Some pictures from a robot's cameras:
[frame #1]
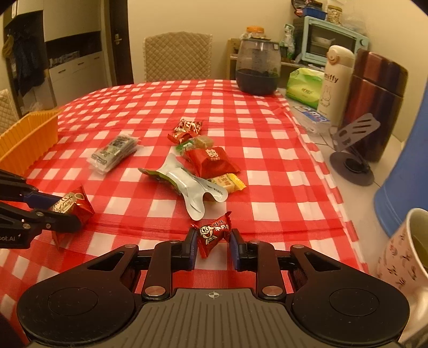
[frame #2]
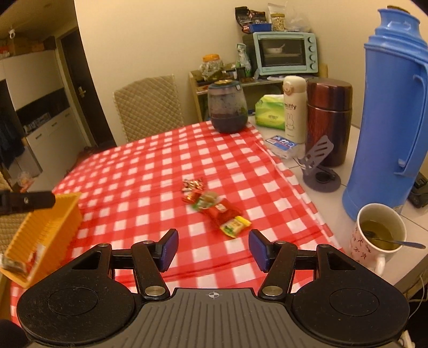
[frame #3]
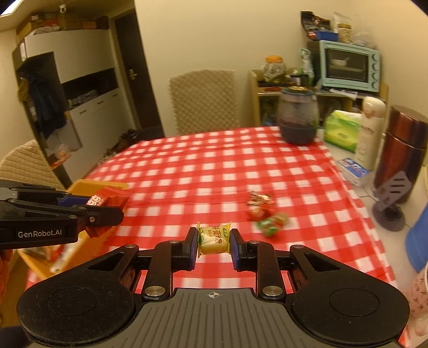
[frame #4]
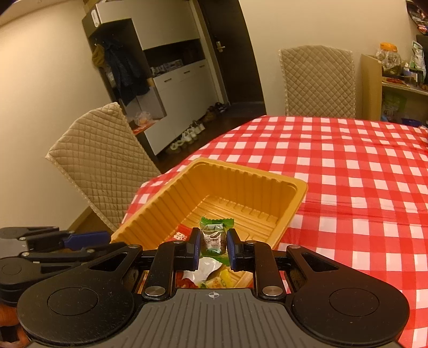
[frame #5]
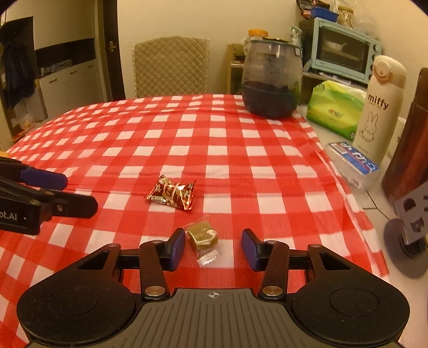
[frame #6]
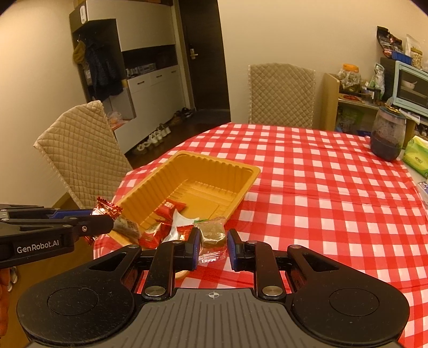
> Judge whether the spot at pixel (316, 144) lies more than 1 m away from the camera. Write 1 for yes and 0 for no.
0
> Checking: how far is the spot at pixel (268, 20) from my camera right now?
1.005 m.
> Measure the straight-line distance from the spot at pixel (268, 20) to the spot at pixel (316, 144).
Roughly 1.098 m in a straight line.
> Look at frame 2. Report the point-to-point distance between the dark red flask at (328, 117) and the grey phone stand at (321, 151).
0.084 m
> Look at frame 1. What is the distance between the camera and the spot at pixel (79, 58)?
That's 1.826 m.
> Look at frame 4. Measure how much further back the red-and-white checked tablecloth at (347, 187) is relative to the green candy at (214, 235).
It's 0.162 m deeper.
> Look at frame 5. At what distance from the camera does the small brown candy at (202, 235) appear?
Close to 0.158 m.
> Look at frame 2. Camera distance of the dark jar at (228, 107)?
The camera is 0.585 m from the dark jar at (228, 107).
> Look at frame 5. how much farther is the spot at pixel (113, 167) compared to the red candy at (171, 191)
I'd say 0.051 m.
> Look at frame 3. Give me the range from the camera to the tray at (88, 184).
0.446 m, roughly.
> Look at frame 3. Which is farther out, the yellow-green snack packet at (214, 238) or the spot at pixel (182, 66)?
It's the spot at pixel (182, 66).
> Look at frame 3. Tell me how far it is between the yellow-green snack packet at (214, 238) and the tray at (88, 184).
Roughly 0.451 m in a straight line.
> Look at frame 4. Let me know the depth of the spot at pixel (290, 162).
Estimated at 0.404 m.
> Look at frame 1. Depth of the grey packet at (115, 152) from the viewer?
It's about 0.260 m away.
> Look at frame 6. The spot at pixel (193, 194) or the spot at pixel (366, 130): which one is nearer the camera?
I'd say the spot at pixel (193, 194).
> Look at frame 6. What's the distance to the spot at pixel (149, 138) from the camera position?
Depth: 2.488 m.
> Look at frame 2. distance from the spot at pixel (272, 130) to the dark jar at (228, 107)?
Roughly 0.166 m.
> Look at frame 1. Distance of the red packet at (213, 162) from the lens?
Estimated at 0.238 m.
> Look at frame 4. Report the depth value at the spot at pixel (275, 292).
The camera is 0.056 m from the spot at pixel (275, 292).
